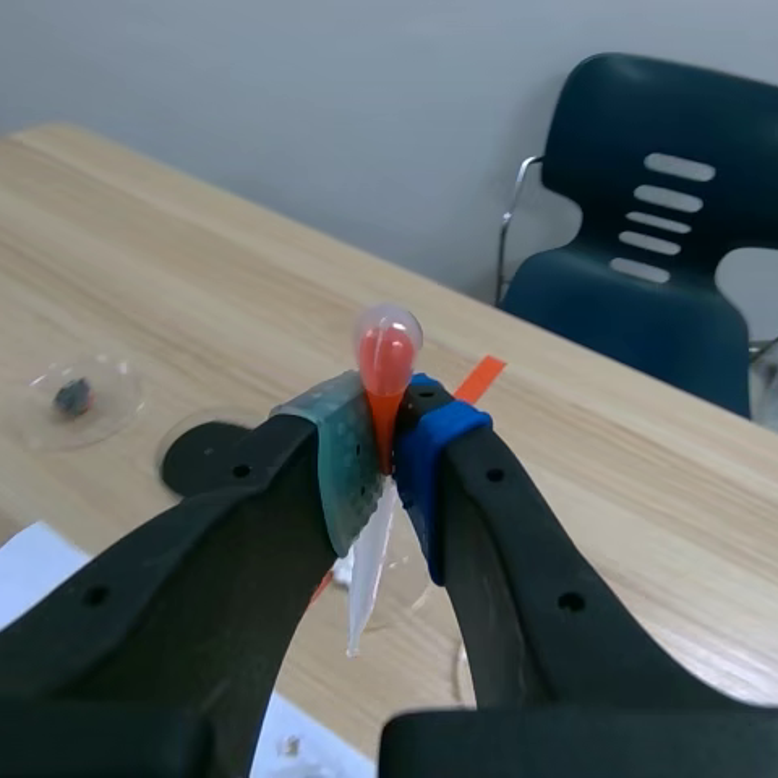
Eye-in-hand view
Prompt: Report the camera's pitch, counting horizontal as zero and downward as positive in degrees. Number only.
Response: 47

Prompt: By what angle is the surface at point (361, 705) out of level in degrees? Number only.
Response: 0

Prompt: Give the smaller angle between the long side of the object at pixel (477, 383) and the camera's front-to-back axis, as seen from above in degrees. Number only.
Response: 32

